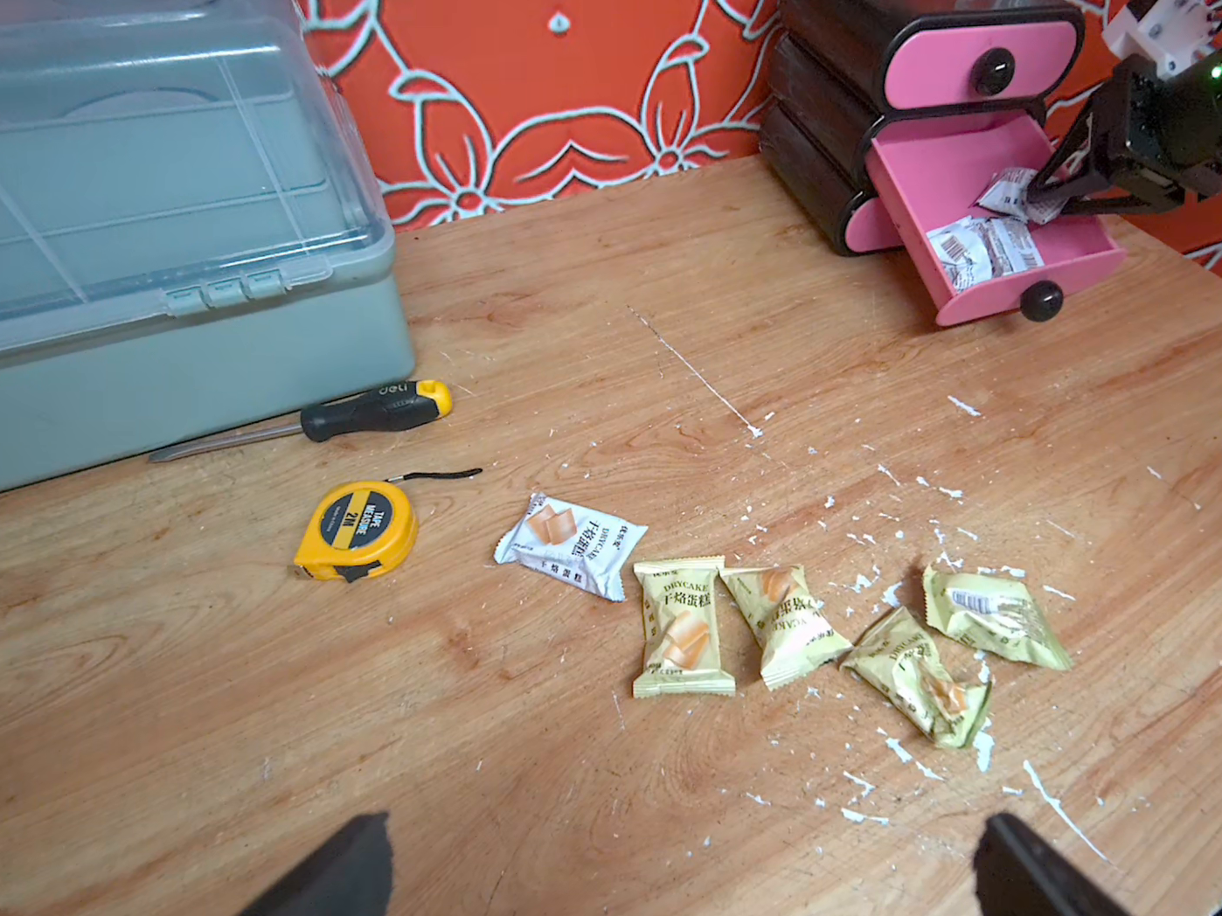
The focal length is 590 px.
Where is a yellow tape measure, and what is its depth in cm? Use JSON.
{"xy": [361, 533], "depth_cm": 34.7}
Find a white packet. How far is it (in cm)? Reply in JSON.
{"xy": [576, 544], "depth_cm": 35.2}
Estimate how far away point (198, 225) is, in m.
0.32
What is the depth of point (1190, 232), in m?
0.66
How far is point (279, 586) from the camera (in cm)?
34.7
